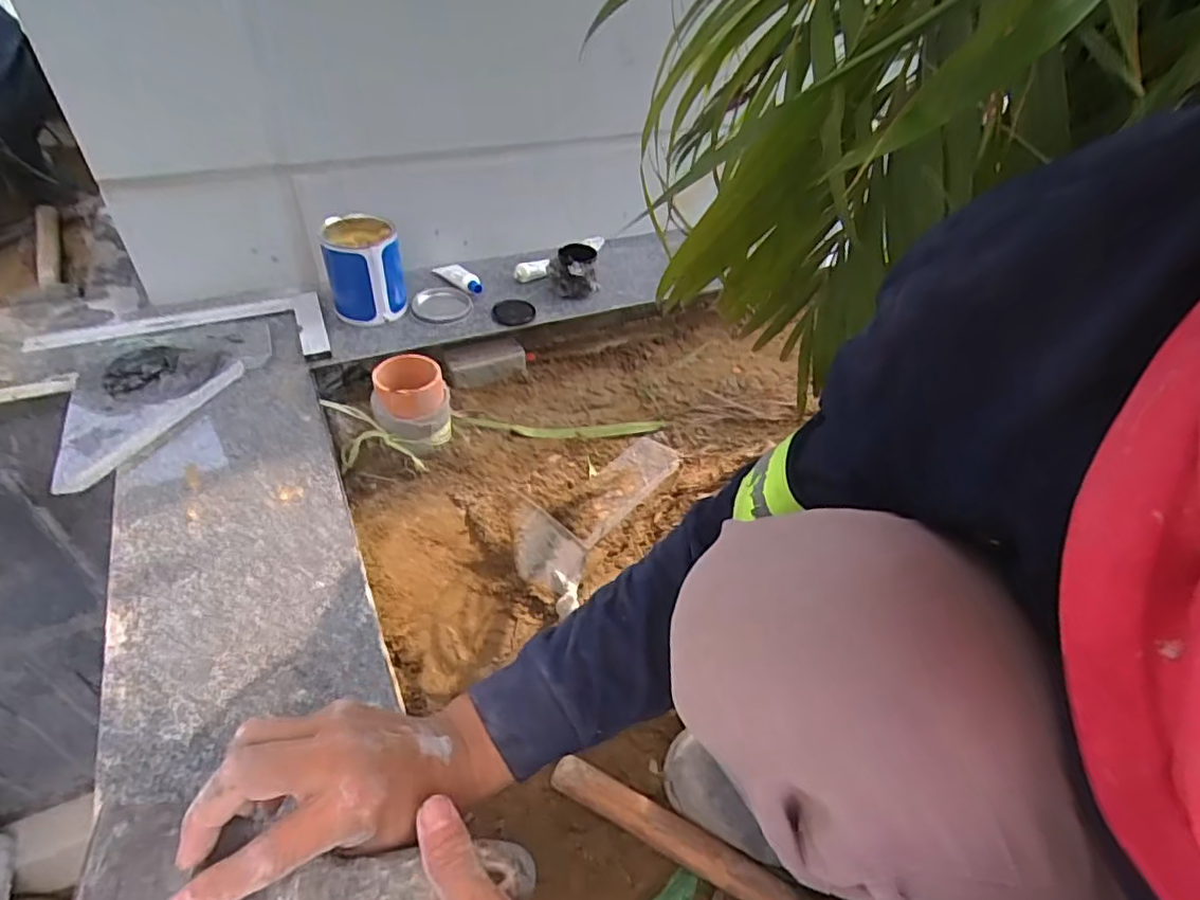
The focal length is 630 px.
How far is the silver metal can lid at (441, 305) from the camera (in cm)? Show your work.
Edges: (410, 308), (472, 301)
True span ≈ 9.4 cm
Span in pixels = √((472 − 410)² + (308 − 301)²) = 62 px
Depth = focal length × true span / span in pixels = 630 × 9.4 / 62 = 95.5 cm
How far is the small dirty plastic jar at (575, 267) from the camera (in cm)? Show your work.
Edges: (573, 242), (573, 299)
True span ≈ 9.0 cm
Span in pixels = 299 − 242 = 57 px
Depth = focal length × true span / span in pixels = 630 × 9.0 / 57 = 99.5 cm
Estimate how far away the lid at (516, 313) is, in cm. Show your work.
Edges: (491, 312), (536, 312)
True span ≈ 6.9 cm
Span in pixels = 536 − 491 = 45 px
Depth = focal length × true span / span in pixels = 630 × 6.9 / 45 = 96.6 cm
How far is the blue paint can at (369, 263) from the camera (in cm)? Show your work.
Edges: (363, 214), (363, 325)
True span ≈ 15.7 cm
Span in pixels = 325 − 214 = 111 px
Depth = focal length × true span / span in pixels = 630 × 15.7 / 111 = 89.1 cm
